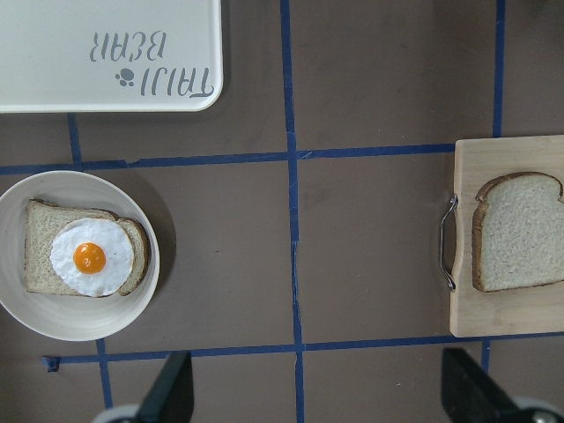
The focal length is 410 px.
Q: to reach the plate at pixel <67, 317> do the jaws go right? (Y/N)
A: N
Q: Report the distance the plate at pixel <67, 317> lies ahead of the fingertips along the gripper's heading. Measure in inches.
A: The plate at pixel <67, 317> is 12.6 in ahead.
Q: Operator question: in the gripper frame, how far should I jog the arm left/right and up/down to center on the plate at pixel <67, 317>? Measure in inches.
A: You'd move 10.7 in to the left and 3.9 in down.
